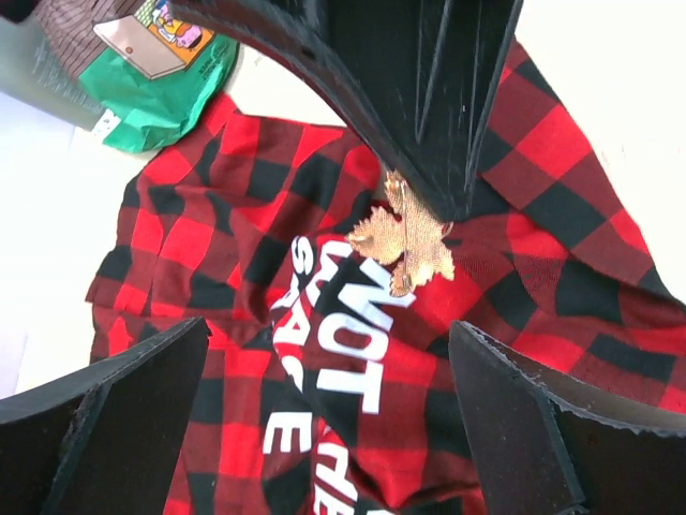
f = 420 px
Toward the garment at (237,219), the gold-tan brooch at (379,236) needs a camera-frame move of 9.7 cm left, 2.3 cm up and 16.9 cm forward.
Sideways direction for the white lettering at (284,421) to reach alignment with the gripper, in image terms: right.
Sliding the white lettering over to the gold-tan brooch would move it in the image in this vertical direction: up.
